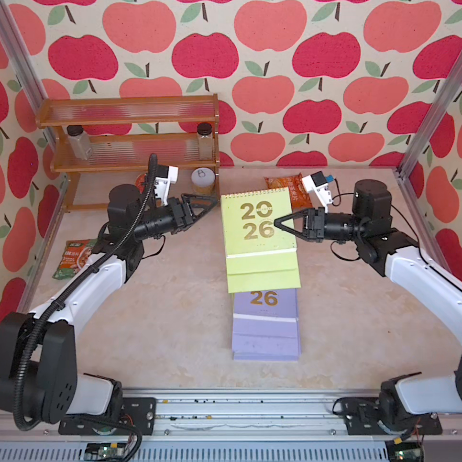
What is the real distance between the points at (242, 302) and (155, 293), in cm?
24.7
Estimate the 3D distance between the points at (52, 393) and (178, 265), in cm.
58.3
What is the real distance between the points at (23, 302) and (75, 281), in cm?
58.3
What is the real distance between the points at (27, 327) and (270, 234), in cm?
47.1
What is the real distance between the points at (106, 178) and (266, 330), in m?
0.73
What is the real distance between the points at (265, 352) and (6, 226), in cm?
72.1
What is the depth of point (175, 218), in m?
0.69
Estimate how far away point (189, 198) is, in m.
0.71
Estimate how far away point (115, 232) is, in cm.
66.4
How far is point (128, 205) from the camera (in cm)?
62.6
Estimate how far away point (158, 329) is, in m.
0.88
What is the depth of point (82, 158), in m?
1.04
